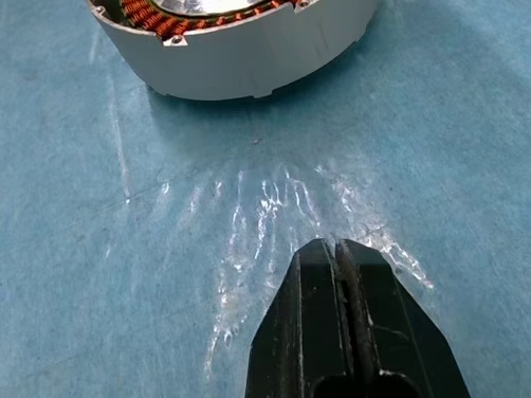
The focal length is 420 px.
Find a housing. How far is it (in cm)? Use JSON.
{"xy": [237, 33], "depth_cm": 10.5}
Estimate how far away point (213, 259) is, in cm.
10.9
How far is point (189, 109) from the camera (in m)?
0.14
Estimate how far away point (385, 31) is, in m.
0.14
